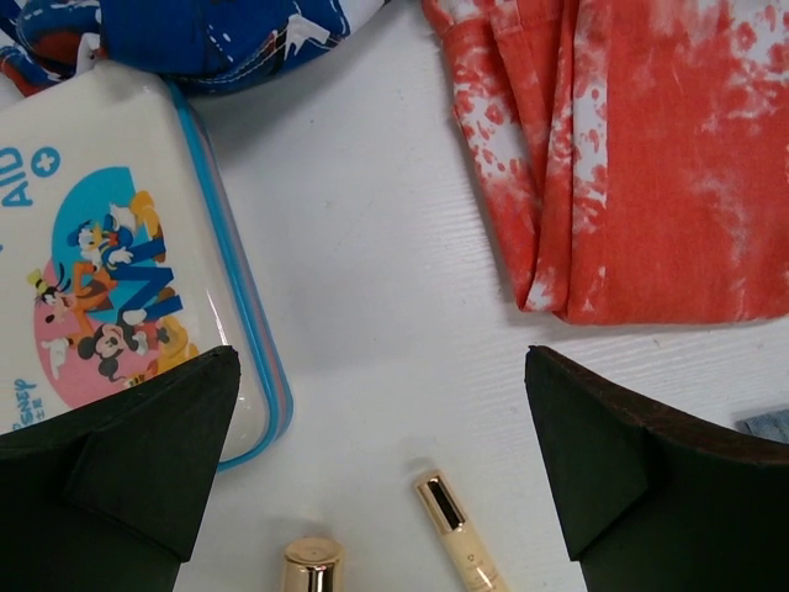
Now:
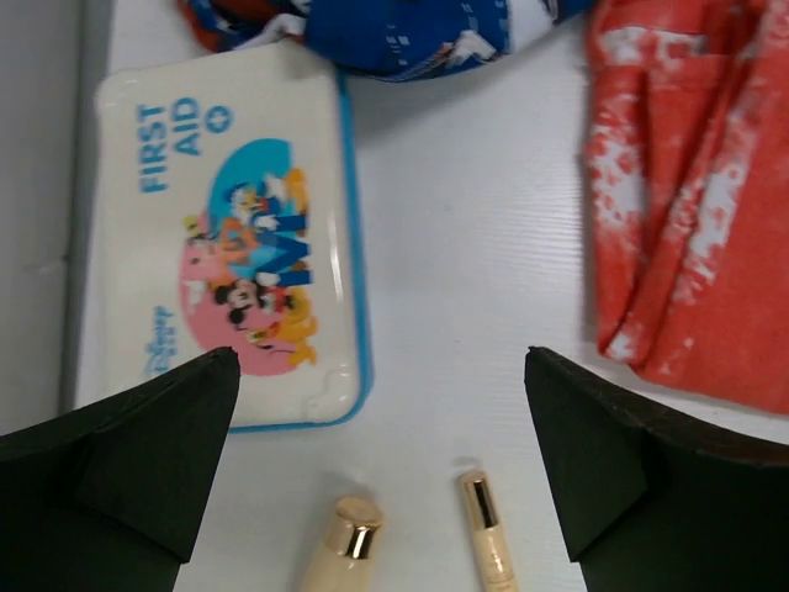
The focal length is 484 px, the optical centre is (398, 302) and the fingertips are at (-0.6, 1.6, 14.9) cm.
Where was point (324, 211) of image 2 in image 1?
[182, 229]
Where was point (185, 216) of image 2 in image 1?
[29, 273]
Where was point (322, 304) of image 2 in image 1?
[198, 328]
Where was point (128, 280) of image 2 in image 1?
out of view
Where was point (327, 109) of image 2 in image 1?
[161, 123]
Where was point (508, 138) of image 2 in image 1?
[374, 120]
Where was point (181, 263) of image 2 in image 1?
[35, 325]
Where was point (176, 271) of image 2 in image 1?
[32, 336]
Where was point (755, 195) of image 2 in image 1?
[621, 109]
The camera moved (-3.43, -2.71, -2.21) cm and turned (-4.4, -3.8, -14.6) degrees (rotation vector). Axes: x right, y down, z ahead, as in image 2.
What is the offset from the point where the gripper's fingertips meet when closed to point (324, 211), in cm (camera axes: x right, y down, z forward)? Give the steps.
Match in image 1: (182, 229)
Lens distortion: small
Without the rotation = (182, 229) rotated by (4.4, 3.8, 14.6) degrees = (245, 145)
Shift in x = 245 − 324 = -79 px
Pixels from centre = 245 − 398 = -153 px
Depth = (focal length × move right − pixels from centre × move ahead) ÷ shift = (484 × (-3.43) − (-153) × (-2.21)) ÷ (-79) = (-1660.12 − 338.13) ÷ (-79) = -1998.25 ÷ (-79) = 25.3 cm
Right of the camera = (x − centre x) × depth ÷ focal length = (324 − 398) × 25.3 ÷ 484 = -3.9 cm
Down from the camera = (y − centre y) × depth ÷ focal length = (211 − 302) × 25.3 ÷ 484 = -4.8 cm
From the fingertips = (right, down, depth) − fingertips = (-3.9, -4.8, 25.3) − (-0.6, 1.6, 14.9) = (-3.3, -6.4, 10.4) cm
Would the fingertips close on that exact spot? no
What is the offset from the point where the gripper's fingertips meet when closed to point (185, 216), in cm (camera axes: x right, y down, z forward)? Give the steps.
Match in image 1: (29, 273)
Lens distortion: small
Without the rotation = (29, 273) rotated by (4.4, 3.8, 14.6) degrees = (95, 152)
Shift in x = 95 − 185 = -90 px
Pixels from centre = 95 − 398 = -303 px
Depth = (focal length × move right − pixels from centre × move ahead) ÷ shift = (484 × (-3.43) − (-303) × (-2.21)) ÷ (-90) = (-1660.12 − 669.63) ÷ (-90) = -2329.75 ÷ (-90) = 25.9 cm
Right of the camera = (x − centre x) × depth ÷ focal length = (185 − 398) × 25.9 ÷ 484 = -11.4 cm
Down from the camera = (y − centre y) × depth ÷ focal length = (216 − 302) × 25.9 ÷ 484 = -4.6 cm
From the fingertips = (right, down, depth) − fingertips = (-11.4, -4.6, 25.9) − (-0.6, 1.6, 14.9) = (-10.8, -6.2, 11.0) cm
Would the fingertips close on that exact spot? no
